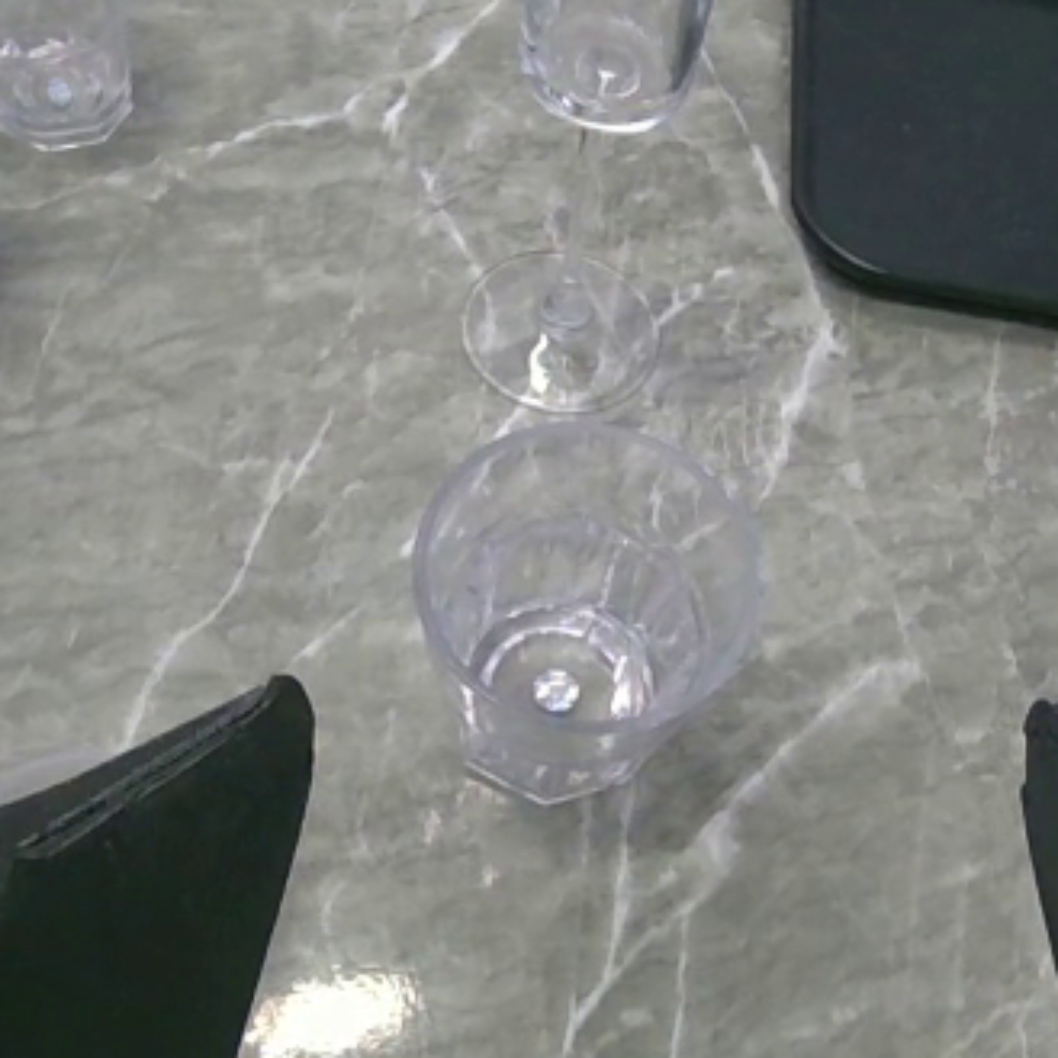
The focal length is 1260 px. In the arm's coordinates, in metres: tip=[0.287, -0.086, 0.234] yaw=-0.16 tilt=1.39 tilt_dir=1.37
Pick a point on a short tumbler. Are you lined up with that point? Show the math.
Short tumbler: pixel (583, 557)
Where the gripper would land if lowered vertically: (514, 1028)
Error right in the picture ~ 0.009 m
Error up in the picture ~ 0.141 m
Picture right, in the arm's axes = (cos(yaw), sin(yaw)) = (cos(-0.16), sin(-0.16)) = (0.987, -0.159)
Picture up, in the arm's axes = (-sin(yaw), cos(yaw)) = (0.159, 0.987)
Move = error right * picture right + error up * picture up = 0.009 * (0.987, -0.159) + 0.141 * (0.159, 0.987) = (0.031, 0.138) m
Goal = tip + move = (0.287, -0.086) + (0.031, 0.138) = (0.318, 0.052) m
Distance to move = sqrt(0.031**2 + 0.138**2) = 0.141 m
Lined up (within 0.02 m)? 0.141 >= 0.02, so no
